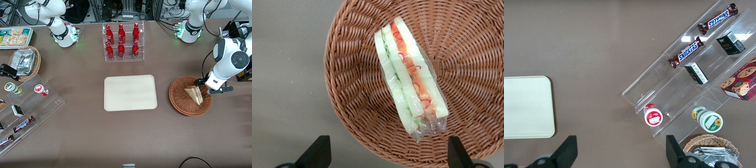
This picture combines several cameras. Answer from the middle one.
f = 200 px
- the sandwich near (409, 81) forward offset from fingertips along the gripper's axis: 5.9cm
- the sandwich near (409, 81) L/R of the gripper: right
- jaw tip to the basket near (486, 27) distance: 21.4cm
